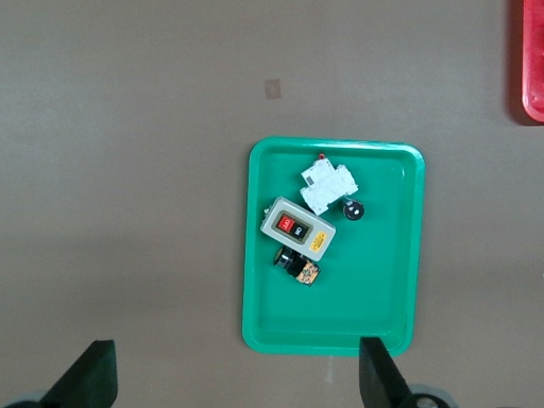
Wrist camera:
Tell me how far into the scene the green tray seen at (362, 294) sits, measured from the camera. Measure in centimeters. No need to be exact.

Approximately 65 cm.

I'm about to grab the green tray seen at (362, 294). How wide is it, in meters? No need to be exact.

Approximately 0.26 m.

